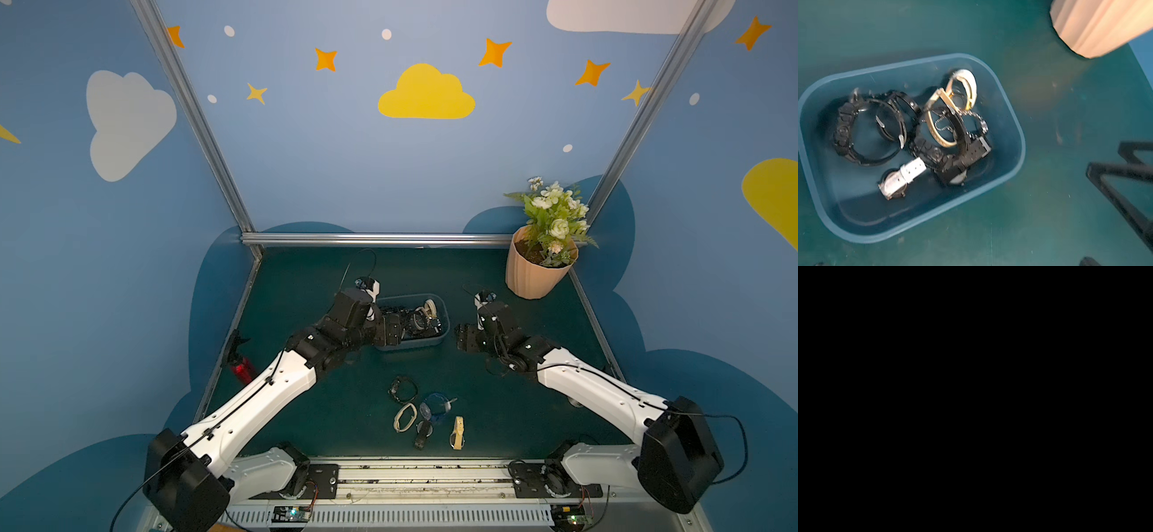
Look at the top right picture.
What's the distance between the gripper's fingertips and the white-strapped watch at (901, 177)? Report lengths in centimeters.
~16.1cm.
